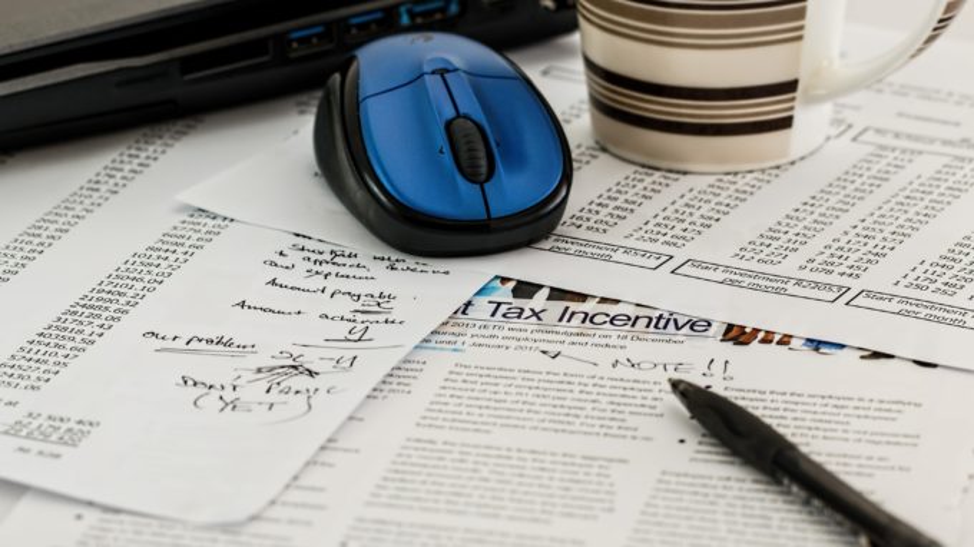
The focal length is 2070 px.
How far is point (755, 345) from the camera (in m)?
0.518
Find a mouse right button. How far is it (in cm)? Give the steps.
Location: (519, 145)
Edge pixels: (507, 79), (530, 206)
Span in the image = √((530 - 507)² + (206 - 79)²) = 129 px
True span ≈ 3.5 cm
Distance = focal length × true span / span in the image = 2070 × 3.5 / 129 = 56.2 cm
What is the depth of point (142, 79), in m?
0.626
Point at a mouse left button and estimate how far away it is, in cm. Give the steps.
Location: (418, 151)
Edge pixels: (387, 92), (454, 219)
Span in the image = √((454 - 387)² + (219 - 92)²) = 144 px
True span ≈ 3.9 cm
Distance = focal length × true span / span in the image = 2070 × 3.9 / 144 = 56.1 cm
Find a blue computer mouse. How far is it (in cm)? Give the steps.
Location: (443, 148)
Edge pixels: (325, 88), (563, 208)
Span in the image = √((563 - 325)² + (208 - 88)²) = 267 px
True span ≈ 7.2 cm
Distance = focal length × true span / span in the image = 2070 × 7.2 / 267 = 55.8 cm
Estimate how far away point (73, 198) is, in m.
0.610
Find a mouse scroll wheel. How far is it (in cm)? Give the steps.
Location: (470, 149)
Edge pixels: (456, 118), (483, 182)
Span in the image = √((483 - 456)² + (182 - 118)²) = 69 px
True span ≈ 1.9 cm
Distance = focal length × true span / span in the image = 2070 × 1.9 / 69 = 57.0 cm
